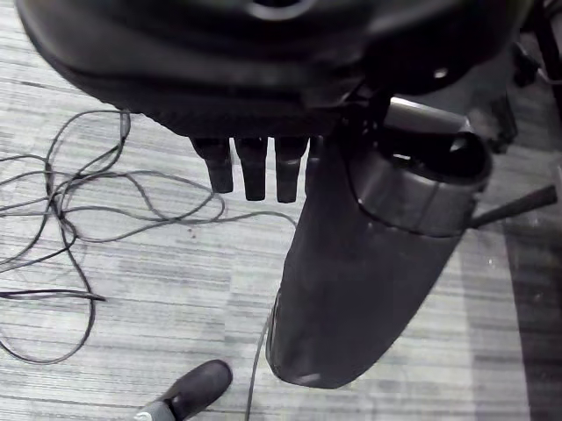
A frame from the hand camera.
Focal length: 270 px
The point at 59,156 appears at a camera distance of 24.5 inches.
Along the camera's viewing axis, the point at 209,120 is 2.8 inches out.
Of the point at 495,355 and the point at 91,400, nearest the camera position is the point at 91,400.
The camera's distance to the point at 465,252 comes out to 30.2 inches.
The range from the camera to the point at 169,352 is 21.9 inches.
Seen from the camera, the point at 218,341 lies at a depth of 22.7 inches.
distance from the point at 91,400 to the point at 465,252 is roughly 38.1 inches
